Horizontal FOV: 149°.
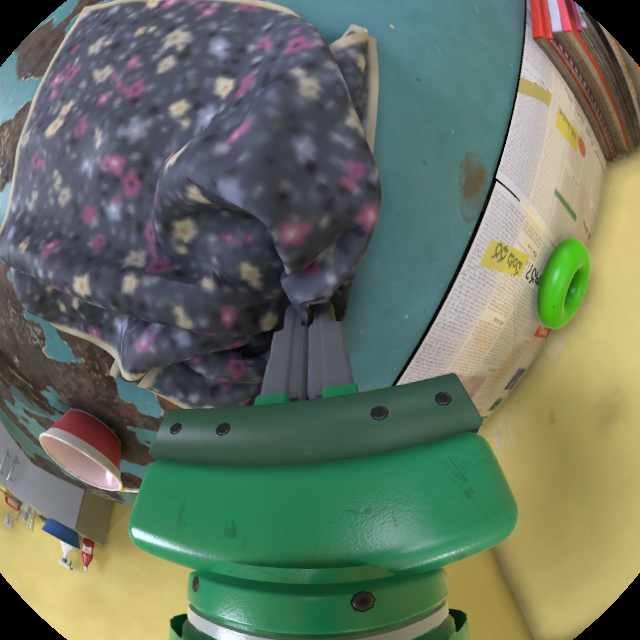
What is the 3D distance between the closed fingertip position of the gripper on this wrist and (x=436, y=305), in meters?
0.099

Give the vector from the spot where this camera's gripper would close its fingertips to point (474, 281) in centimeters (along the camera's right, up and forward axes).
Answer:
(12.5, 3.0, 1.1)

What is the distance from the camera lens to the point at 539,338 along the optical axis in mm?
235

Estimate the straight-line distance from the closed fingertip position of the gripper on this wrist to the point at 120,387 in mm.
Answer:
174

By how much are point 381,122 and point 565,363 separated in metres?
0.353

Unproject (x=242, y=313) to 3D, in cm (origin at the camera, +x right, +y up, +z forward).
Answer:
(-4.1, 0.3, 12.5)

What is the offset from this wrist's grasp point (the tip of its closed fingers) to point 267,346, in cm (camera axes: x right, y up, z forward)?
(-2.9, -1.6, -0.1)

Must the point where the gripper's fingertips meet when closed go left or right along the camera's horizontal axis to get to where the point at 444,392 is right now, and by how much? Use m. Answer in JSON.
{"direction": "right", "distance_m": 0.038}

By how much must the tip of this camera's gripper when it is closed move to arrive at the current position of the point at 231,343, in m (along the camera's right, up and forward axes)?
(-0.044, -0.013, -0.024)

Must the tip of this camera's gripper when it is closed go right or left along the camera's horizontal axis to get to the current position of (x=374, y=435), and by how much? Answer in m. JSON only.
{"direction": "right", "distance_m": 0.017}

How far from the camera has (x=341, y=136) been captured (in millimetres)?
81

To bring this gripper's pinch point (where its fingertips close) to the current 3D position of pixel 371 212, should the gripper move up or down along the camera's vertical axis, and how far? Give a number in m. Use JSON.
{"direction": "up", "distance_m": 0.046}

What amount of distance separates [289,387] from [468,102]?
211 mm

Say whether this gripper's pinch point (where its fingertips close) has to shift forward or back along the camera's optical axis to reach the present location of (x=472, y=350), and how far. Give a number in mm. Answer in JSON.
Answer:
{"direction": "forward", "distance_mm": 50}

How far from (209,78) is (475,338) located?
0.276 m

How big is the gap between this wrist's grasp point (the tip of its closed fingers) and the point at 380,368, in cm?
8.0

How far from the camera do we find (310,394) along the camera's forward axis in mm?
83

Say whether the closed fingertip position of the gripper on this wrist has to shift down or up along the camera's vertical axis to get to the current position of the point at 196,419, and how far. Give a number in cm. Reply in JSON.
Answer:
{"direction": "down", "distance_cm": 3.0}

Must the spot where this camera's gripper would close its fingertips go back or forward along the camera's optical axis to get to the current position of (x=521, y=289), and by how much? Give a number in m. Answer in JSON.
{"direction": "forward", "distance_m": 0.028}

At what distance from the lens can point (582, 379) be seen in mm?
177
